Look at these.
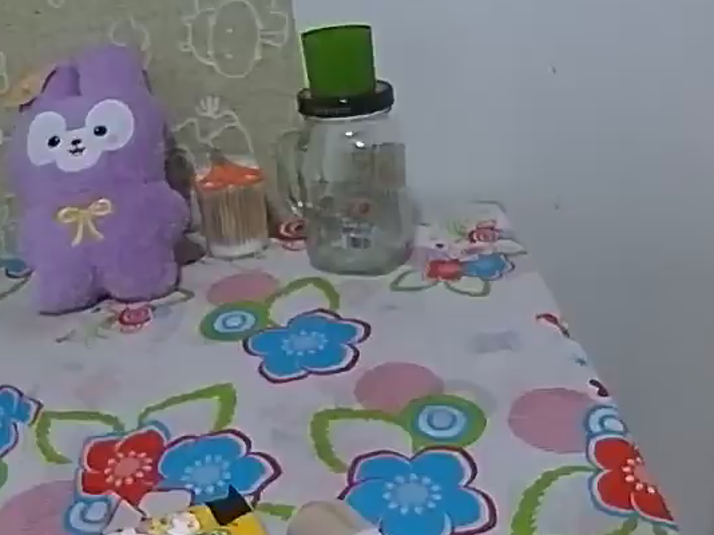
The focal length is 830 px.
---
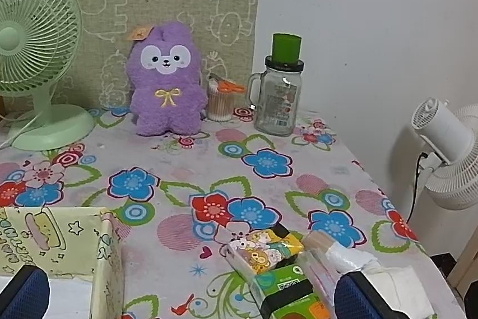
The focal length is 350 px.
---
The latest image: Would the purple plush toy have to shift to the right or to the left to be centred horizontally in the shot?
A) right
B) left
A
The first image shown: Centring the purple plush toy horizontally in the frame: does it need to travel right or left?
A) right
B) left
A
